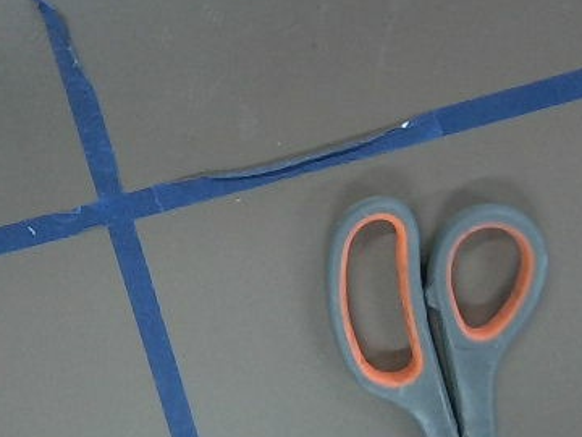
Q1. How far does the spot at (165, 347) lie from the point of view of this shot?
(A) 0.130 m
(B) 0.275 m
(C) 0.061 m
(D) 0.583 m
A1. B

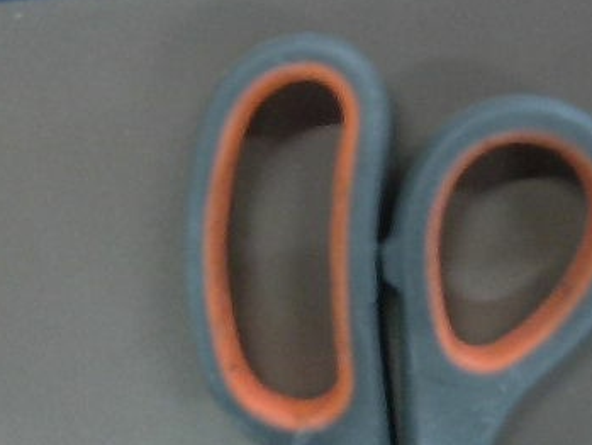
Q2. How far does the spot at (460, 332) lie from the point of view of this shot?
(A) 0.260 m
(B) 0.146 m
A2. B

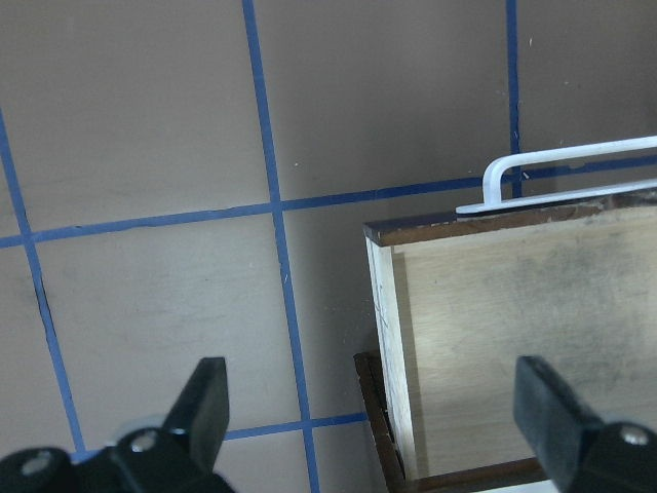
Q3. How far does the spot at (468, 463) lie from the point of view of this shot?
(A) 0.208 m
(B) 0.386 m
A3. B

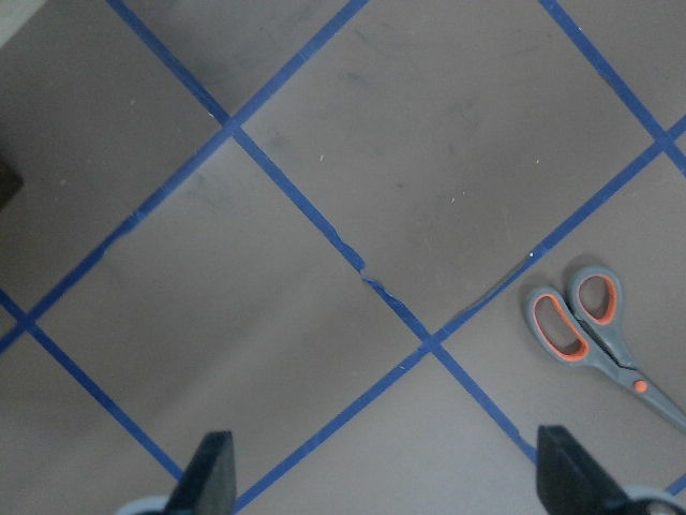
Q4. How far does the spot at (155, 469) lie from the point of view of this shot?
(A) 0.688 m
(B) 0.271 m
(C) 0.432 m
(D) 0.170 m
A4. C

